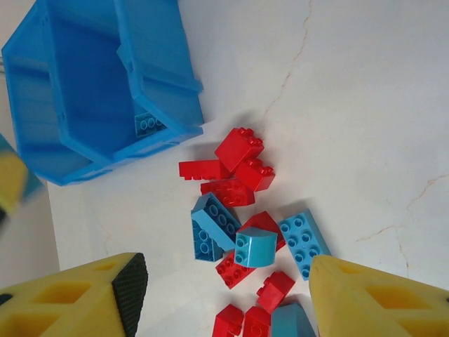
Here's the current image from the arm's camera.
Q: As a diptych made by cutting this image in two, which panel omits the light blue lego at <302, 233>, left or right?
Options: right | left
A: left
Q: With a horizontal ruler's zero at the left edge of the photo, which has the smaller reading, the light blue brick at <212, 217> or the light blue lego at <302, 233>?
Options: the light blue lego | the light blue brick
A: the light blue brick
